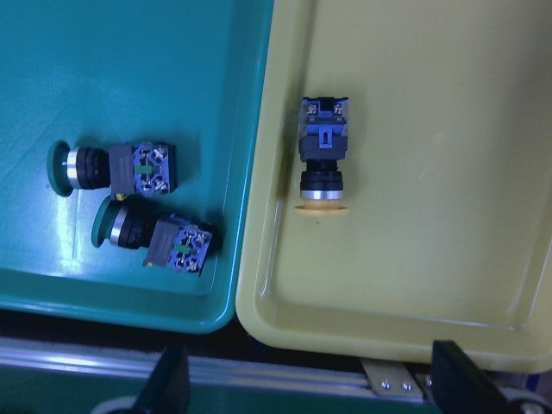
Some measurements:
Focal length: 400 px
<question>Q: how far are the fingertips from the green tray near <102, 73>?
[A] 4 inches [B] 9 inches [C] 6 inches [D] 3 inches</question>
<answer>B</answer>
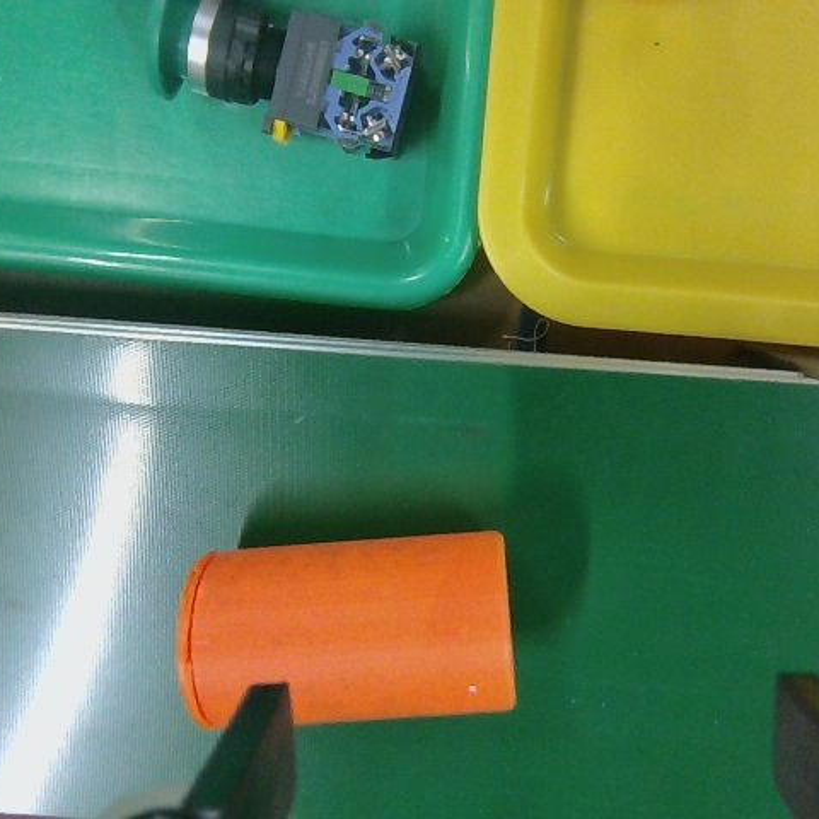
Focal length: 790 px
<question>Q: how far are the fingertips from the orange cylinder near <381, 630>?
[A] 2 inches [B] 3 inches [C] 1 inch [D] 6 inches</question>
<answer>A</answer>
